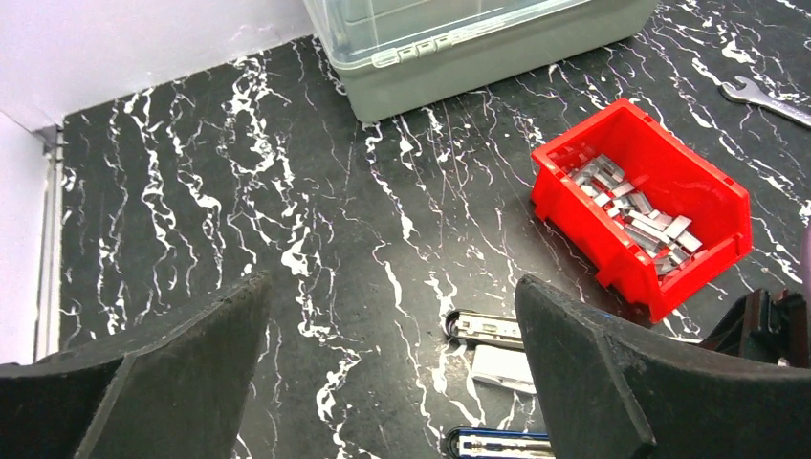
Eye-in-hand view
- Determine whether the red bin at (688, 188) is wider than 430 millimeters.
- no
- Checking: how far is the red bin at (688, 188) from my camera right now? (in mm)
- 388 millimeters
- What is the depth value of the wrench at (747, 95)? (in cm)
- 48 centimeters
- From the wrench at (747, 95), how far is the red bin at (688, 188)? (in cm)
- 21 centimeters
